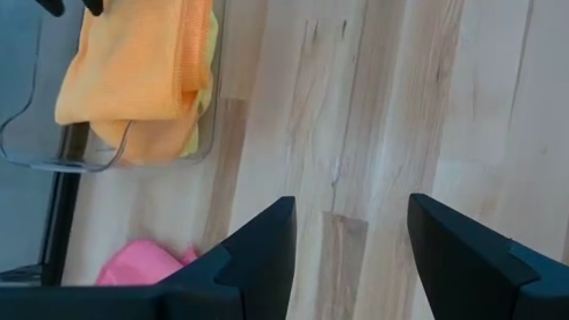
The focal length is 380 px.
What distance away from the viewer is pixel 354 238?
0.300 meters

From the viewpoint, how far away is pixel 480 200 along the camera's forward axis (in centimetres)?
25.6

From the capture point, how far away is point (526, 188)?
0.242 metres

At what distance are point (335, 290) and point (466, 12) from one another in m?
0.239

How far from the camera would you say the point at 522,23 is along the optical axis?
0.812 ft

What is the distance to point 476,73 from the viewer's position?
26.1 centimetres

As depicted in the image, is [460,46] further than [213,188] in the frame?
No

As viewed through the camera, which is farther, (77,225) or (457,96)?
(77,225)

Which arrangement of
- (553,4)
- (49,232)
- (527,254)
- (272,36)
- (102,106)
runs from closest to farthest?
(527,254) → (553,4) → (102,106) → (272,36) → (49,232)

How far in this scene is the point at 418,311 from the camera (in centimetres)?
27.2

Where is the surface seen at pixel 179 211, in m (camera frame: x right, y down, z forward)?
(-0.106, 0.052, 0.391)

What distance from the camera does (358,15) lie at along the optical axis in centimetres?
30.8

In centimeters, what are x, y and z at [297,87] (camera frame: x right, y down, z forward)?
(1.2, -6.5, 33.3)

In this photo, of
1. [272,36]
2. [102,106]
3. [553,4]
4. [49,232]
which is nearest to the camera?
[553,4]

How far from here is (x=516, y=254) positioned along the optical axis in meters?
0.066

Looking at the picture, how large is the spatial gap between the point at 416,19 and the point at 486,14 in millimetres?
51

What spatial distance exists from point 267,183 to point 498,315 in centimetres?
28.7

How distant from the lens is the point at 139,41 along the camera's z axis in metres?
0.284

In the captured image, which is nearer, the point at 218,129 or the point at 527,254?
the point at 527,254

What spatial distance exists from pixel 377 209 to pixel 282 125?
112 millimetres

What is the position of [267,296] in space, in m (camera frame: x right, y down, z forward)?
(-0.003, 0.026, 0.073)

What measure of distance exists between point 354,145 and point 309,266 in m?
0.107

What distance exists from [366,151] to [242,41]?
0.544 ft
